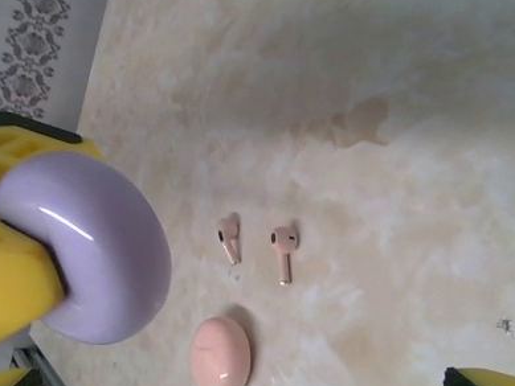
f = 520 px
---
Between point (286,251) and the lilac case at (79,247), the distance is 0.20 meters.
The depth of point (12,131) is 0.16 meters.
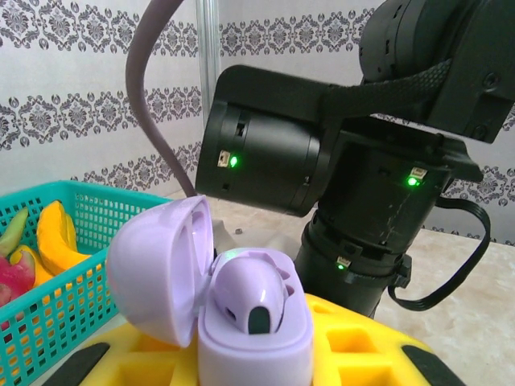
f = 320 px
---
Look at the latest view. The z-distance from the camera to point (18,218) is 0.41 meters.
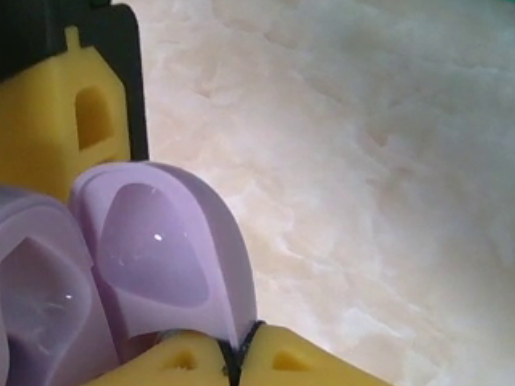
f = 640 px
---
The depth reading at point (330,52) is 0.30 meters.
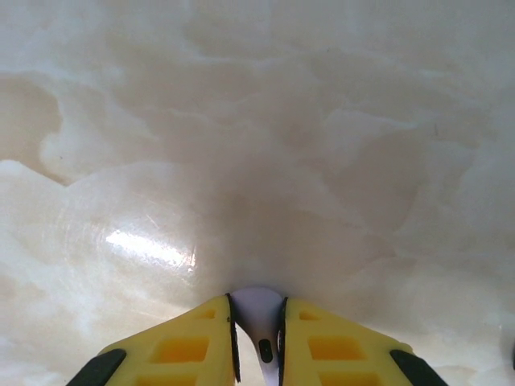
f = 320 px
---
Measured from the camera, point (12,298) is 0.10 meters away.
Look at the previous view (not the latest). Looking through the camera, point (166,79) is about 0.31 meters away.
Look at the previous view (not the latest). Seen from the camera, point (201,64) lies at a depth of 0.31 meters.
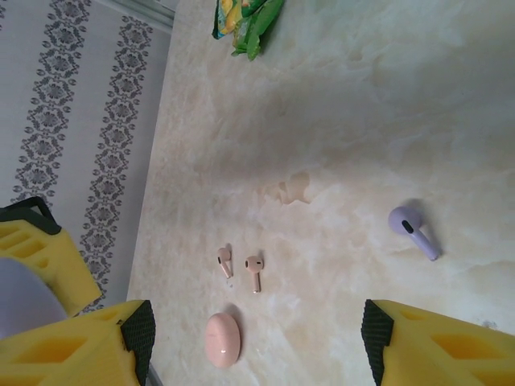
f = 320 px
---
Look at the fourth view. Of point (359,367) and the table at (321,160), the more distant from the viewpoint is the table at (321,160).
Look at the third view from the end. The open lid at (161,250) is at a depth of 0.08 meters.
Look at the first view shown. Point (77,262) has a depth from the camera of 0.11 meters.
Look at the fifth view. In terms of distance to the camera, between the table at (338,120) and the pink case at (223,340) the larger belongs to the pink case.
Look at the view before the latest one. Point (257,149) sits 0.08 meters from the camera.
